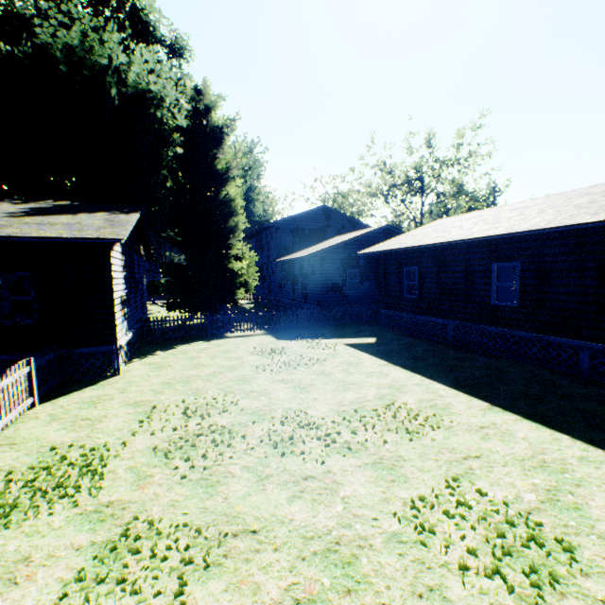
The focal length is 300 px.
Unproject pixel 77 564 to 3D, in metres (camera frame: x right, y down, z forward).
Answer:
(-2.61, 3.03, 3.50)

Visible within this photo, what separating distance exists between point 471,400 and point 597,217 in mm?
5786

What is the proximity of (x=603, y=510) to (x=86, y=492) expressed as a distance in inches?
294

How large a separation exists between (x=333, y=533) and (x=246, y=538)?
109 centimetres

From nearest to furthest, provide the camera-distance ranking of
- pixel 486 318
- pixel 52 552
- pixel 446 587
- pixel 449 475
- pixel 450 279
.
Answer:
pixel 446 587 → pixel 52 552 → pixel 449 475 → pixel 486 318 → pixel 450 279

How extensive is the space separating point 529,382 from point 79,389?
1334 cm

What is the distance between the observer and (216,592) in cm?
316

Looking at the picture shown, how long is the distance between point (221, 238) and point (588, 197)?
59.0 feet

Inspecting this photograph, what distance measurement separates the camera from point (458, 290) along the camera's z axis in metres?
13.2

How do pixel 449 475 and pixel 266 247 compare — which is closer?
pixel 449 475

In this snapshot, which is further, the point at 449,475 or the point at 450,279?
the point at 450,279

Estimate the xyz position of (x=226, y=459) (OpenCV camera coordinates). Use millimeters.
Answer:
(-1369, 2831, 5441)

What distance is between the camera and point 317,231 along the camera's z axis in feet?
101

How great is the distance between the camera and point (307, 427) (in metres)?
6.52

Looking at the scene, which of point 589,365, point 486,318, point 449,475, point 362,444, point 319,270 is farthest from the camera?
point 319,270

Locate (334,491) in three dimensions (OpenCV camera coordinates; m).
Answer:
(0.48, 2.87, 4.60)

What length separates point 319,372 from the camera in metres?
10.1

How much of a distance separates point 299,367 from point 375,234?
46.6 ft

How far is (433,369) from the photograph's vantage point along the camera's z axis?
10.3 m

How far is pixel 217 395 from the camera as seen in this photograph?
838 centimetres

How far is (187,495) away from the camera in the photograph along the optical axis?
4.57 meters

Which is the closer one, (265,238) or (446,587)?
(446,587)

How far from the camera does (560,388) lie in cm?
841
